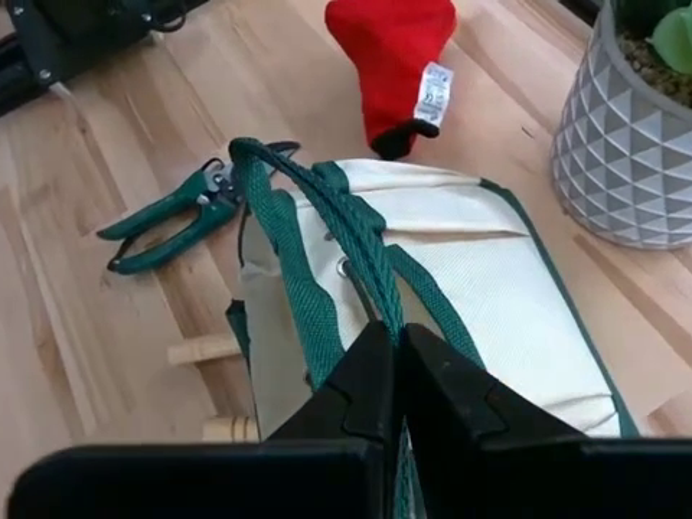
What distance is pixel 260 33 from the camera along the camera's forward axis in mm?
450

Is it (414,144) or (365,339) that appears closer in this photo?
(365,339)

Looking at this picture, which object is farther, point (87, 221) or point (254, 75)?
point (254, 75)

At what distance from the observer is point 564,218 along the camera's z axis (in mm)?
327

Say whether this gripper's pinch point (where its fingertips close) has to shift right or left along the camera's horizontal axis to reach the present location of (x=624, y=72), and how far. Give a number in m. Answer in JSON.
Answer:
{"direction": "right", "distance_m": 0.119}

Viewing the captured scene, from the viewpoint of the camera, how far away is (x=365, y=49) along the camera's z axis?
1.141ft

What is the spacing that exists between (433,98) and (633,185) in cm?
13.5

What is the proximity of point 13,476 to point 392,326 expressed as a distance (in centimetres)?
35.0

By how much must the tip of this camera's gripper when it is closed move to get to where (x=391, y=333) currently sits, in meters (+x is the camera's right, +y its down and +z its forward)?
(-0.004, -0.003, -0.011)

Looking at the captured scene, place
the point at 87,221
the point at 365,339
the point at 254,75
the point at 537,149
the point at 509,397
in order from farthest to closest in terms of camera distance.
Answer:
the point at 254,75
the point at 87,221
the point at 537,149
the point at 365,339
the point at 509,397

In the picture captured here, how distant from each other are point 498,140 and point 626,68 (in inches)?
5.68

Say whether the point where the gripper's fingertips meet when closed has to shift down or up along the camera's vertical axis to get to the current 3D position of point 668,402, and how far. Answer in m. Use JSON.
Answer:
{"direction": "down", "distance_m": 0.067}

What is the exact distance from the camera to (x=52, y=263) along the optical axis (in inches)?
15.24

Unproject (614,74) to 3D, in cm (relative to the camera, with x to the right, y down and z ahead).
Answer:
(13.1, -9.0, 22.3)

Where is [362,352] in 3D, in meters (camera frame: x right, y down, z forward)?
(0.003, 0.017, 0.087)

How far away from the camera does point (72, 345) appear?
1.162 feet

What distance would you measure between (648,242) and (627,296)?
36mm

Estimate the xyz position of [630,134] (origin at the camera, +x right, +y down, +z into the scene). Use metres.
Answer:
(0.144, -0.063, 0.230)

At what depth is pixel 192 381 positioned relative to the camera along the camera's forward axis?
328 mm

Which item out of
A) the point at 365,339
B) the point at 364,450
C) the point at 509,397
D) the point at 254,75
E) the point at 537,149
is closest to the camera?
the point at 364,450

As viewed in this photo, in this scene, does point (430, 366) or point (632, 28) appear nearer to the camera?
point (430, 366)

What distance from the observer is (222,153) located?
0.40 metres

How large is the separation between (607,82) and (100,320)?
369mm

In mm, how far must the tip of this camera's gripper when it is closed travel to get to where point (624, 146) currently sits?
200

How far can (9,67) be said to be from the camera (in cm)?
46.7

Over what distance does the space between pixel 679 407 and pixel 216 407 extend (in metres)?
0.29

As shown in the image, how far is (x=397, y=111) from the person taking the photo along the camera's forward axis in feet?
1.06
